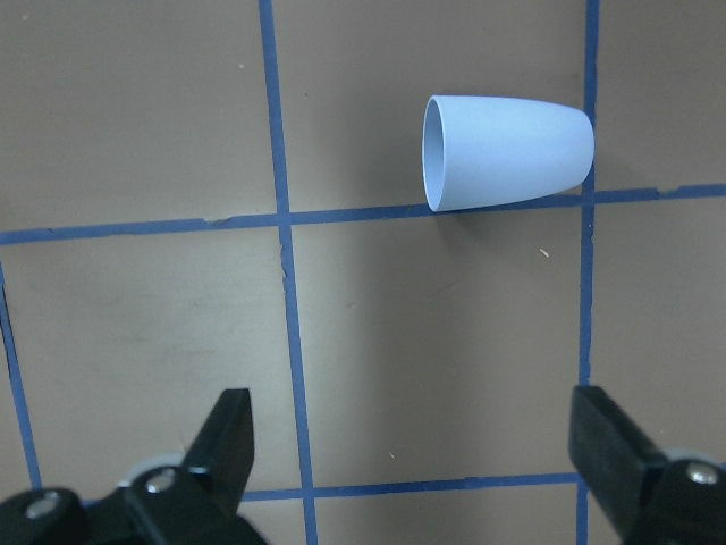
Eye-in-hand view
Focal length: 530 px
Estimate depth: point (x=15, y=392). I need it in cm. 44.8 centimetres
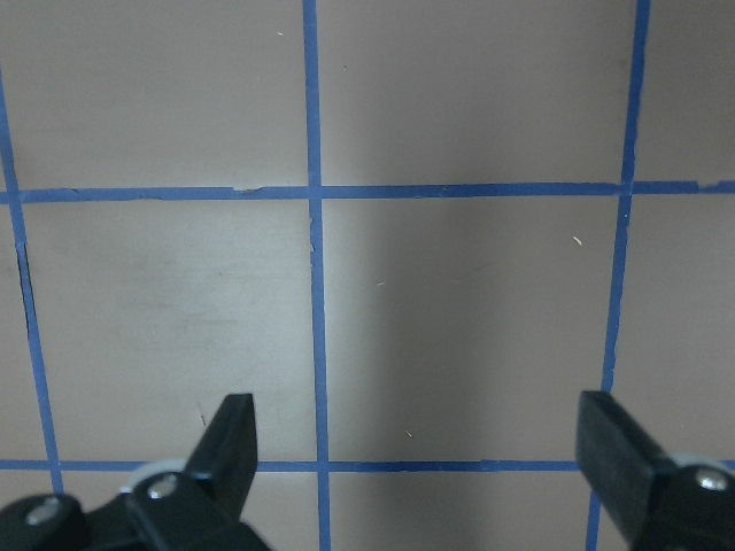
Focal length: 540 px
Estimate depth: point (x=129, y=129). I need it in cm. 40.8 centimetres
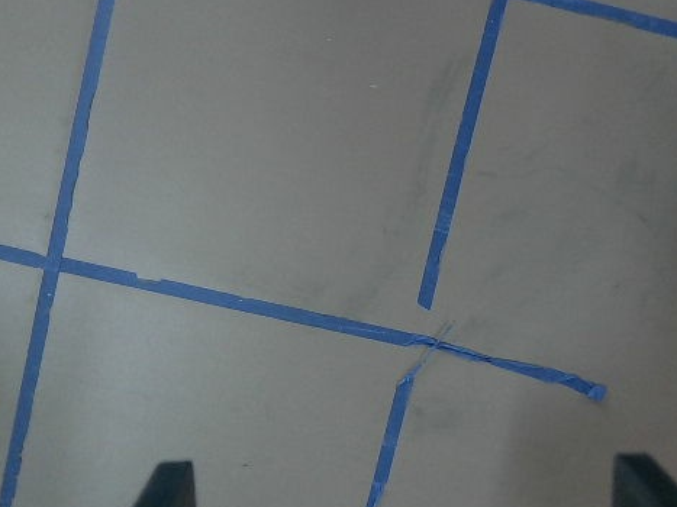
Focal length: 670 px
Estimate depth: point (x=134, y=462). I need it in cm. 46.1 centimetres
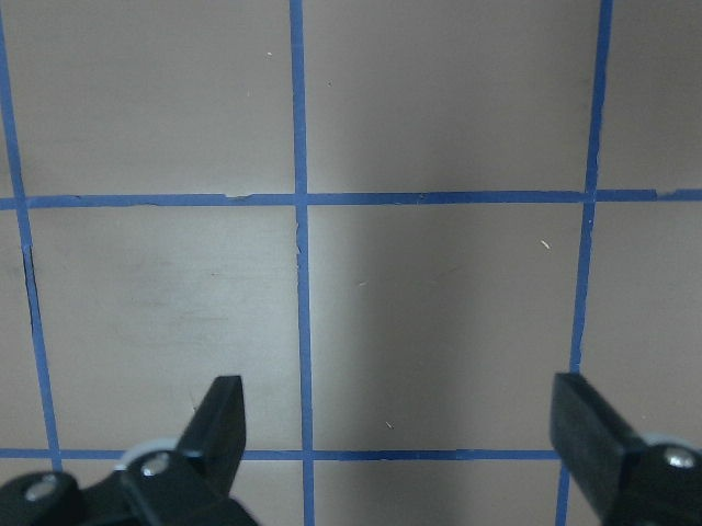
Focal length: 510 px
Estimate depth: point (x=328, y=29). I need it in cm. 40.0 centimetres
